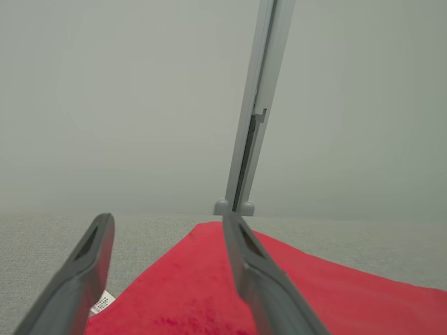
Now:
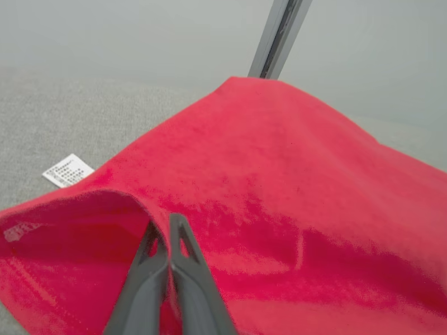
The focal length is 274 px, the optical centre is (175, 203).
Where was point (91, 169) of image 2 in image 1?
[112, 297]
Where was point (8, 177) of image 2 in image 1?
hidden
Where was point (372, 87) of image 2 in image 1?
[330, 184]
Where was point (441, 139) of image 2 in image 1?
[377, 230]
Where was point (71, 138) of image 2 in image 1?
hidden
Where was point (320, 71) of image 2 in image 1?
[283, 177]
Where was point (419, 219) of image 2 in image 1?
[319, 313]
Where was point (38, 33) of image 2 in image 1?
[61, 174]
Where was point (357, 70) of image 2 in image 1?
[313, 173]
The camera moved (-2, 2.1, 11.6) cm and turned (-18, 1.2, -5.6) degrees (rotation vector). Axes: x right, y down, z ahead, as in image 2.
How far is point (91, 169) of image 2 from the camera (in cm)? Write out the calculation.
Match in image 1: (112, 297)
Lens distortion: small
With the camera's turn undone = (112, 297) rotated by (18, -1.2, 5.6) degrees = (105, 201)
Shift in y = 201 - 169 = 32 px
Pixels from centre = 201 - 203 = -2 px
Depth = (focal length * move down - pixels from centre * move ahead) / shift = (274 * 2.1 - (-2) * 11.6) / 32 = (575.4 - (-23.2)) / 32 = 598.6 / 32 = 18.7 cm
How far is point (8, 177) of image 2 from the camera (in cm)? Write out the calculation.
Match in image 1: hidden, so can't triangulate
Depth by eye ~ 17.3 cm
